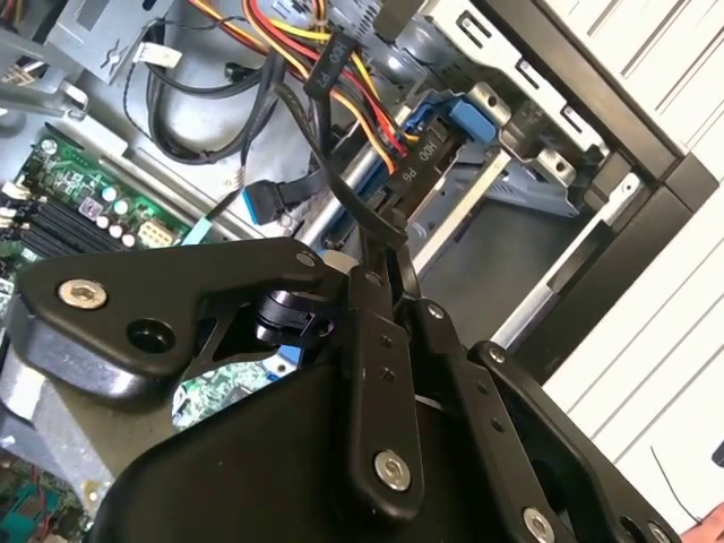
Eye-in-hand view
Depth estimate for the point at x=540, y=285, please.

Maybe 6.7 inches.

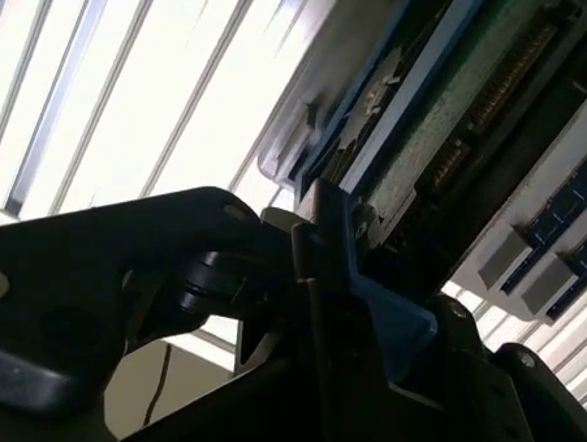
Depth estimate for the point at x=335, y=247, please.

Maybe 4.4 inches.

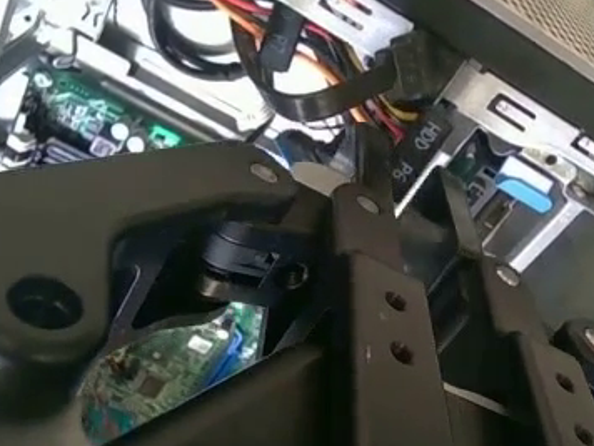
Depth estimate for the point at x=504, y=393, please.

Maybe 3.8 inches.

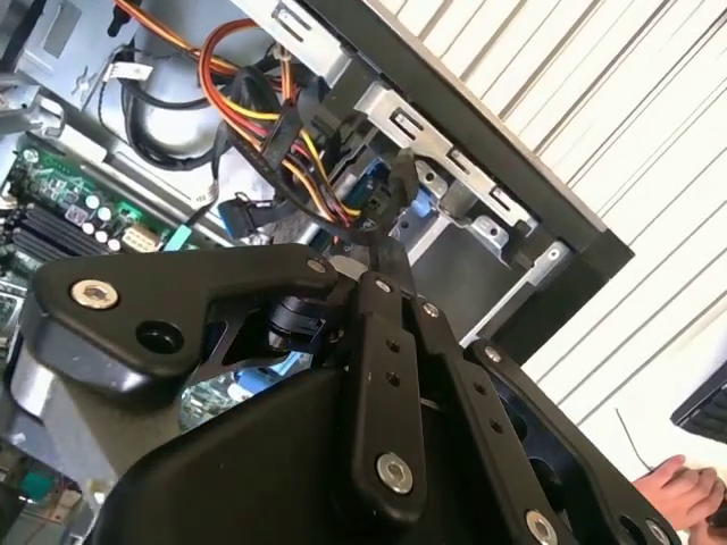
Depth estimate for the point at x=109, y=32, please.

Maybe 8.9 inches.

